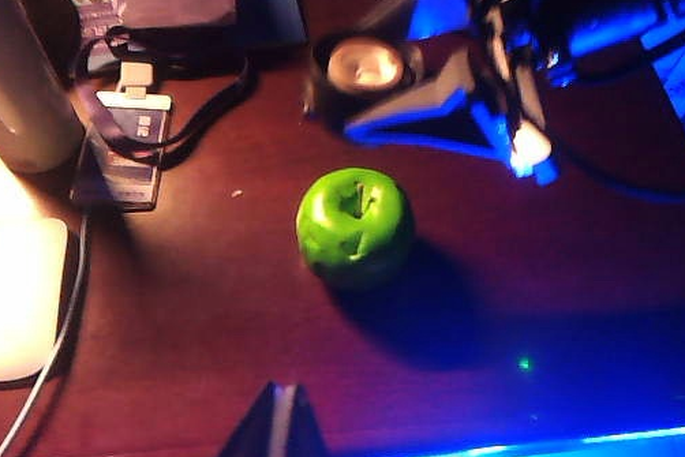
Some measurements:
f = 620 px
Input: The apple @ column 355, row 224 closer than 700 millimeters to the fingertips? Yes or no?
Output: Yes.
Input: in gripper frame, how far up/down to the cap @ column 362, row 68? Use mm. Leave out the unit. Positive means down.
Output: 44
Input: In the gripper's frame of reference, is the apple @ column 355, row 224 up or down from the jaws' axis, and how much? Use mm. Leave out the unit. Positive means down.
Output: 156
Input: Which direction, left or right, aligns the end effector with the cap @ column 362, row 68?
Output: right
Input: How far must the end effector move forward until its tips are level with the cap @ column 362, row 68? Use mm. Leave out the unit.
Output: 243
